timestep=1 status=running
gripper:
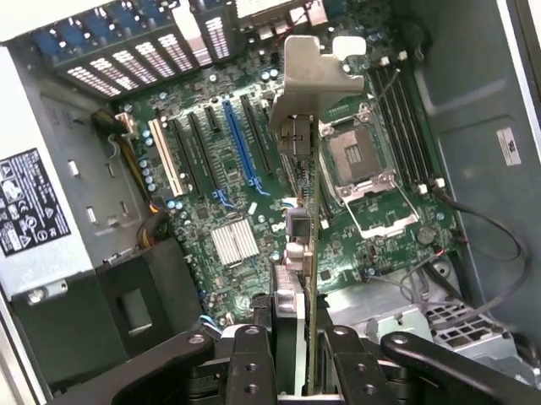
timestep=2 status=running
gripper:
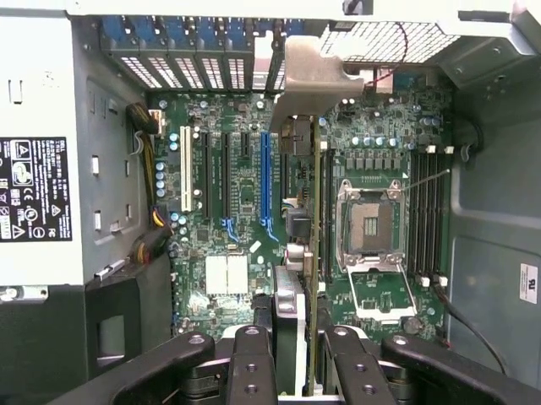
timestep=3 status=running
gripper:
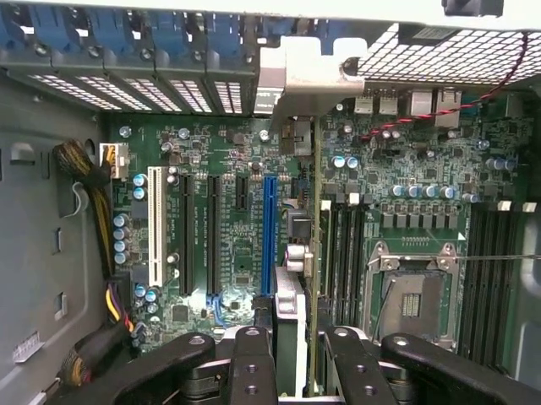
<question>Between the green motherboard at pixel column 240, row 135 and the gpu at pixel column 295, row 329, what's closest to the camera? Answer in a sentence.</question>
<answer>The gpu is nearer the lens.</answer>
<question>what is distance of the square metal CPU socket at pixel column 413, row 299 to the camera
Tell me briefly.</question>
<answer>About 26.6 cm.</answer>
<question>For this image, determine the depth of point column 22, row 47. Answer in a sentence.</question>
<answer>That's 12.7 cm.</answer>
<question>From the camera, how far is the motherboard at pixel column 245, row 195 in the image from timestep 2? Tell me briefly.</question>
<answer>Somewhere near 35.6 cm.</answer>
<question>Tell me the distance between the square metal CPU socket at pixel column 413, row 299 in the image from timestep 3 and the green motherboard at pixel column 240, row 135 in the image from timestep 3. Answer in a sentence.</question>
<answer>My estimate is 18.8 cm.</answer>
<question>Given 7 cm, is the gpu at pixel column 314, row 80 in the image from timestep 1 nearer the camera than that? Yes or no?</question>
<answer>No.</answer>
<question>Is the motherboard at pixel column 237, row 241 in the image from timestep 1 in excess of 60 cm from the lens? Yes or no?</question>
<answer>No.</answer>
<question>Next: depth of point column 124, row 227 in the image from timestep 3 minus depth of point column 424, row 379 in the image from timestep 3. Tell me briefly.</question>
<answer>By about 15.3 cm.</answer>
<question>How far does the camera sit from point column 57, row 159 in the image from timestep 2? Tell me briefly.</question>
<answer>Depth: 20.2 cm.</answer>
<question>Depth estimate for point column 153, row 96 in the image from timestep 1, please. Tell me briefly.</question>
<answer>Somewhere near 36.9 cm.</answer>
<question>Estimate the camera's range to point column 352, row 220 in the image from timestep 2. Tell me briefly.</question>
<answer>36.4 cm from the camera.</answer>
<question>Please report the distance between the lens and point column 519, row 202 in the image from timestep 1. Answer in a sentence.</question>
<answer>It's roughly 27.8 cm from the lens.</answer>
